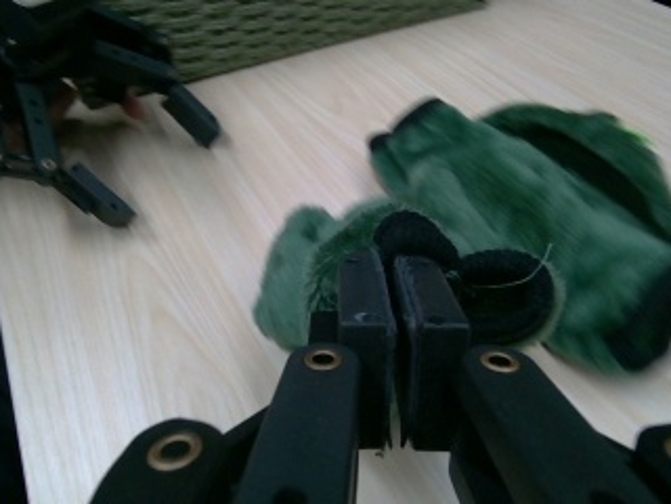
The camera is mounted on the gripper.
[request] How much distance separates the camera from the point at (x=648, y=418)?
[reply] 191 mm
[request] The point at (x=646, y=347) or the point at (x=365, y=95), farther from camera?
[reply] The point at (x=365, y=95)
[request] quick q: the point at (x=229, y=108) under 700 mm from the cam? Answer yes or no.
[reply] Yes
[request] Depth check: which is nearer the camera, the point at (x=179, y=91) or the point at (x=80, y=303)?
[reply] The point at (x=80, y=303)
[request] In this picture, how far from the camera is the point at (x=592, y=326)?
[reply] 195 mm
